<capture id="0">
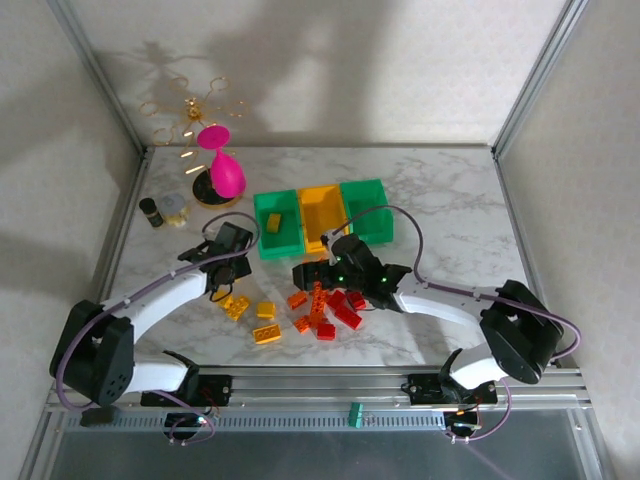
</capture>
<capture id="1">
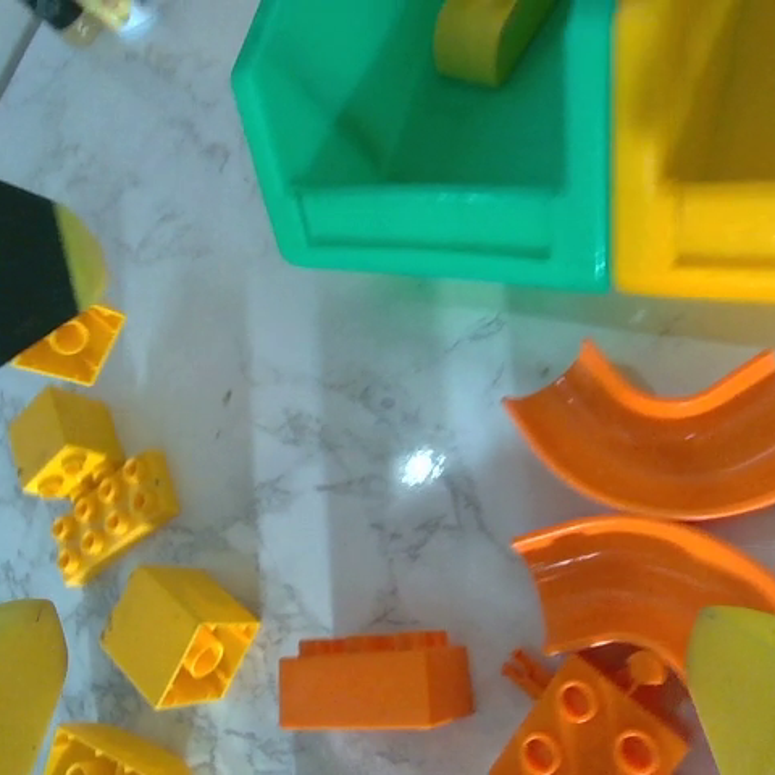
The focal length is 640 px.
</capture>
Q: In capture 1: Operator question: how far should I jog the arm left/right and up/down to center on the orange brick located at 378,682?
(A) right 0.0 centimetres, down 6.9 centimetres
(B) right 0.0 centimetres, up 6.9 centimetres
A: A
